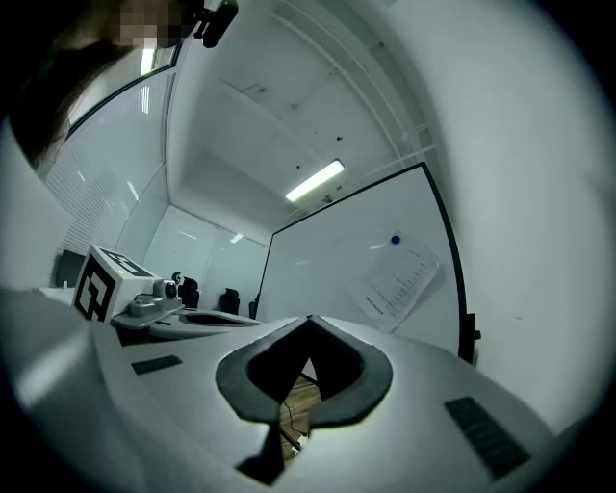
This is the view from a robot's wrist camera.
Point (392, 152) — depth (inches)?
The distance between the lens and point (392, 152) is 82.8 in.
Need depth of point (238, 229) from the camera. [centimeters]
The estimated depth of point (238, 229) from the camera is 324.2 cm.
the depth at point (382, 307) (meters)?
Point (382, 307) appears at a camera distance of 0.429 m.
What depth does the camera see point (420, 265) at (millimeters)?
Point (420, 265) appears at a camera distance of 387 mm.
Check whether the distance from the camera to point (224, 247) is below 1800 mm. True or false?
False
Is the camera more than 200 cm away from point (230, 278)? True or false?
True
